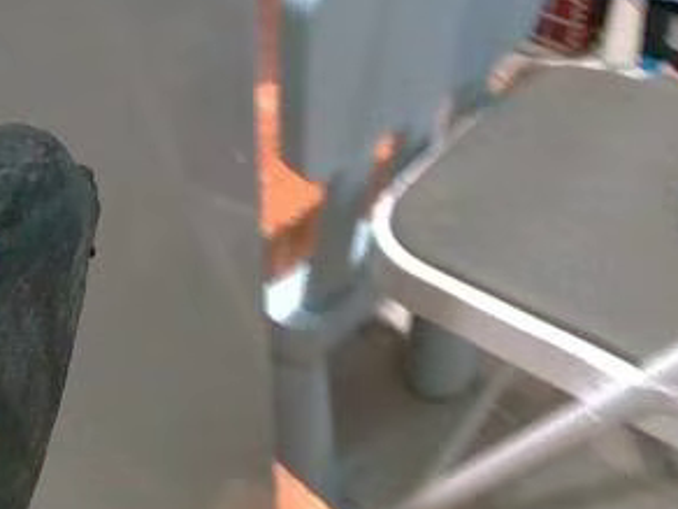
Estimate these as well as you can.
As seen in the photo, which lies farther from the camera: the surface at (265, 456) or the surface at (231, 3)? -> surface at (265, 456)
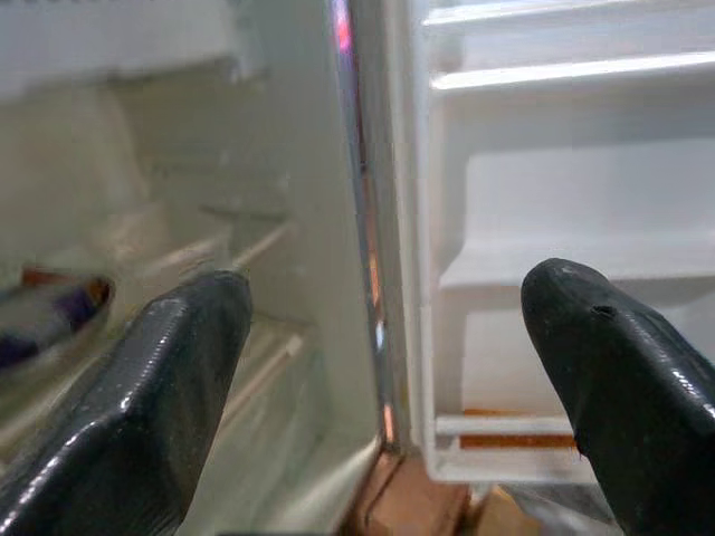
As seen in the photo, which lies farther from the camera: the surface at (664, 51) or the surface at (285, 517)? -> surface at (285, 517)
